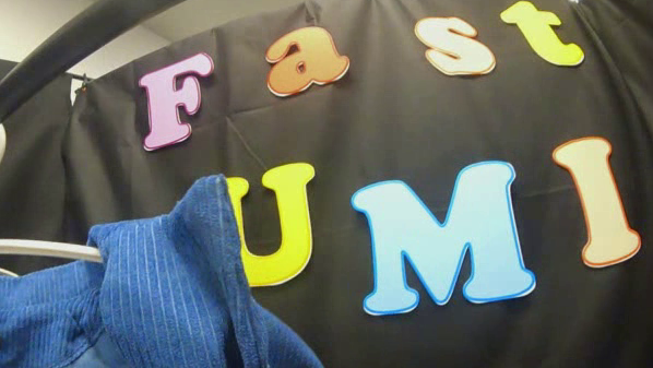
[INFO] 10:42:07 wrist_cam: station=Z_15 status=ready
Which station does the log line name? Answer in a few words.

Z_15

How far is the spot at pixel <395, 324> from me, looking through this camera?

64.3cm

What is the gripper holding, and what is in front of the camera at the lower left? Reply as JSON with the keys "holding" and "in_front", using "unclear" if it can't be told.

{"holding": "unclear", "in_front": "blue ribbed fabric"}

As seen in the photo, which lies farther from the camera: the spot at pixel <381, 46> or the spot at pixel <173, 294>?

the spot at pixel <381, 46>

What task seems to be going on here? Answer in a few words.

Handling clothing, possibly hanging it up

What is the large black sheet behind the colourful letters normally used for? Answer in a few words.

As a curtain or backdrop

What's the length of the vector from the spot at pixel <173, 294> to the spot at pixel <54, 197>?

127.0cm

